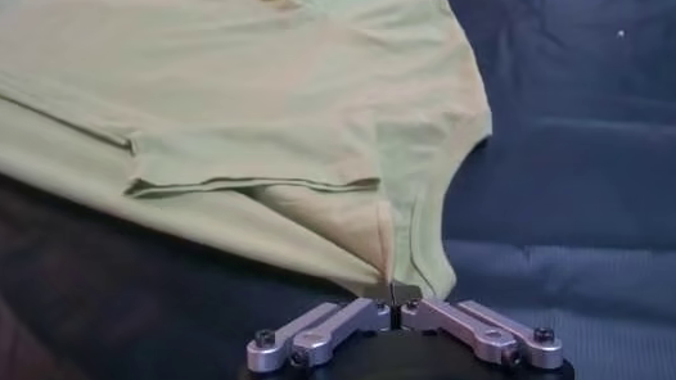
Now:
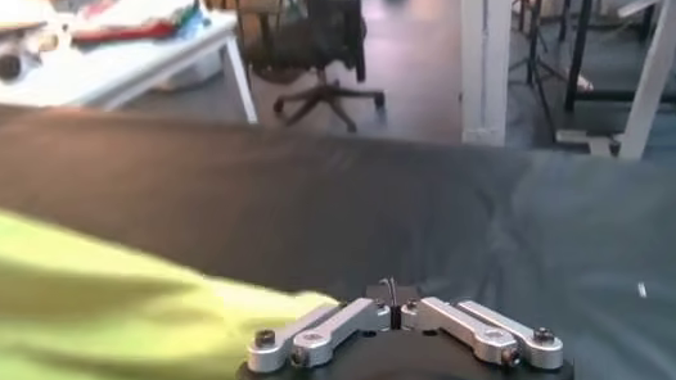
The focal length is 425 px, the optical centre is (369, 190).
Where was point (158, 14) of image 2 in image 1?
out of view
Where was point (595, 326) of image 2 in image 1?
[583, 52]
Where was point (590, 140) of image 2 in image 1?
hidden
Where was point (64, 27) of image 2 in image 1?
out of view
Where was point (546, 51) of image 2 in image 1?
out of view
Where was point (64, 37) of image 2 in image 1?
out of view
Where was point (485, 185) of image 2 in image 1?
out of view
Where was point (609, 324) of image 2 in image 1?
[594, 51]
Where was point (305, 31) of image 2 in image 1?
out of view
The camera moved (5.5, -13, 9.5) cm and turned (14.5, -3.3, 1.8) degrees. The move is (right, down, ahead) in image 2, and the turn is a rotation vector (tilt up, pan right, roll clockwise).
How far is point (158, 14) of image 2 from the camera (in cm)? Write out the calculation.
Match in image 1: out of view, so can't triangulate
Depth ~ 98.4 cm
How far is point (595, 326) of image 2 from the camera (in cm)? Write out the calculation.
Match in image 1: (583, 52)
Lens distortion: small
Without the rotation = (583, 52) rotated by (-14.5, 3.3, -1.8) degrees = (600, 155)
Parallax in y = 155 - 326 = -171 px
Pixels from centre = 155 - 190 = -35 px
Depth = (focal length * move down - pixels from centre * move ahead) / parallax = (425 * (-13) - (-35) * 9.5) / (-171) = (-5525 - (-332.5)) / (-171) = -5192.5 / (-171) = 30.4 cm
